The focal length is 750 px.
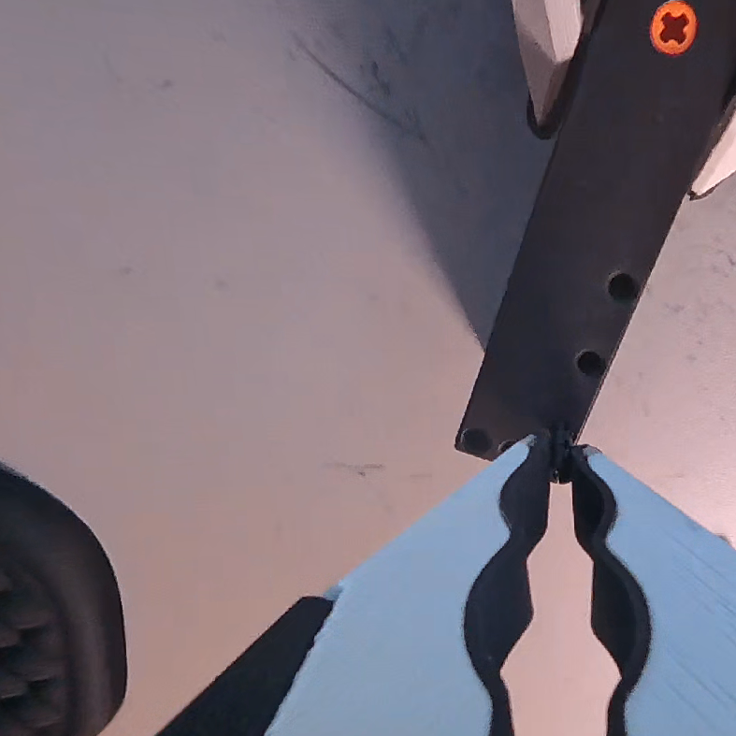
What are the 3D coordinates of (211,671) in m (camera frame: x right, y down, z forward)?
(-0.055, 0.111, 0.280)

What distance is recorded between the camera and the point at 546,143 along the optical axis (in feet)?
0.620

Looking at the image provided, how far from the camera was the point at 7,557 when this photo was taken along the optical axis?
255mm

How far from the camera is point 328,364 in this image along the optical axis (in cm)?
22.5

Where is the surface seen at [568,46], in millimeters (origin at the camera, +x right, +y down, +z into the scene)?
(34, -51, 133)

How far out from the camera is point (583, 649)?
237mm

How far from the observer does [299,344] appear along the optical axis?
225 millimetres

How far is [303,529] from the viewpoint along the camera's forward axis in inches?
9.75

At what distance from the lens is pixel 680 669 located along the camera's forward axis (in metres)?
0.073

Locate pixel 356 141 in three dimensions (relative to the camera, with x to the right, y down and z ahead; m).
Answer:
(0.001, -0.051, 0.202)

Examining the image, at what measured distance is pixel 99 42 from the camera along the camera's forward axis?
212 millimetres

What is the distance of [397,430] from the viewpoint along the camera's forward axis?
0.743ft
